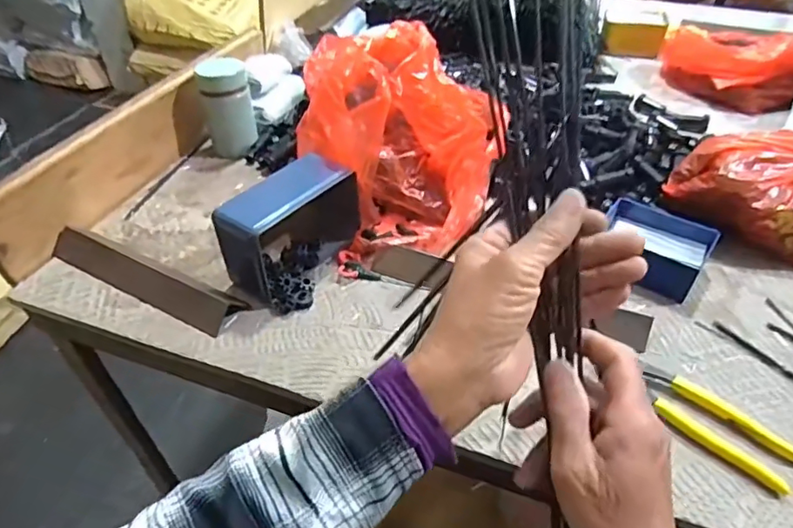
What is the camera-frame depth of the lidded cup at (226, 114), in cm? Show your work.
Edge pixels: (217, 57), (239, 158)
Actual span parallel to the image plane ≈ 14.0 cm
Span in pixels = √((239 - 217)² + (158 - 57)²) = 103 px
Focal length ≈ 540 px
Depth = focal length × actual span / span in pixels = 540 × 14.0 / 103 = 73.4 cm
